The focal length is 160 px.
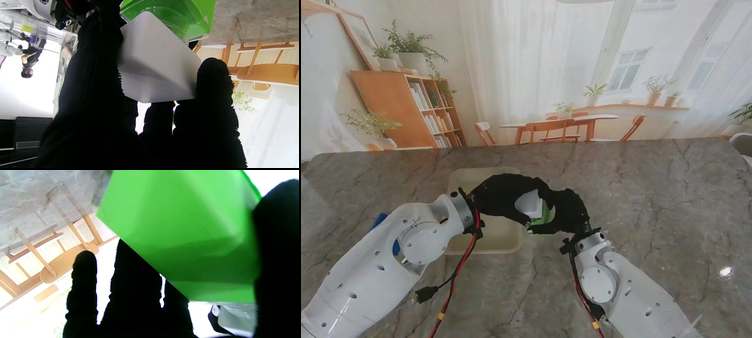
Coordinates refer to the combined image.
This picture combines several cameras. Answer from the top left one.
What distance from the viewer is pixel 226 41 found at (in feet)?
1.62

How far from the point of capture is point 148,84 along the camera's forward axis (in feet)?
0.32

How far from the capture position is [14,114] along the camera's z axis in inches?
127.10

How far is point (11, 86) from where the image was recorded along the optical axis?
9.988 feet

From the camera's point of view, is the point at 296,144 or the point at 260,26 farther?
the point at 260,26

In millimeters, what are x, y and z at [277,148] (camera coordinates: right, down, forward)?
(266, 133, 321)

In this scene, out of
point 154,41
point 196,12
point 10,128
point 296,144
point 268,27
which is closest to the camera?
point 154,41

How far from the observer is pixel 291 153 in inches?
11.80

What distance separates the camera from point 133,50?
3.02 inches

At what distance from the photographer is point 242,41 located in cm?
46.1

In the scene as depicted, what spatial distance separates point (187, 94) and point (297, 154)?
34.5 cm

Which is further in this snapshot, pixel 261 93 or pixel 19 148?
pixel 19 148

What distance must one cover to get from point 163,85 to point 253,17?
0.36m

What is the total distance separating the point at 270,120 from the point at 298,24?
21.5cm

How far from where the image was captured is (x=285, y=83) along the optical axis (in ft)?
1.23

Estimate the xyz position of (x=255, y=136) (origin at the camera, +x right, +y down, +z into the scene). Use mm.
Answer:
(249, 124, 365)

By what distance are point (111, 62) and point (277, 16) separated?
0.38m
